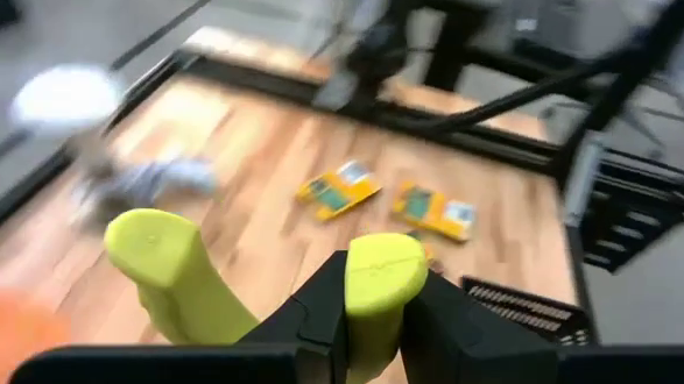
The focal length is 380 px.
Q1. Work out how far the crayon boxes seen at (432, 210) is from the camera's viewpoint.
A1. 56.0 centimetres

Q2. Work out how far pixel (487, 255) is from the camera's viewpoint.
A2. 53.2 centimetres

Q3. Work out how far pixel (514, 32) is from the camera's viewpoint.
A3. 90.1 centimetres

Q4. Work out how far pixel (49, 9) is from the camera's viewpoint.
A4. 242.0 centimetres

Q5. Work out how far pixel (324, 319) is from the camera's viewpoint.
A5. 6.7 centimetres

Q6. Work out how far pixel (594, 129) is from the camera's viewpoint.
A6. 59.1 centimetres

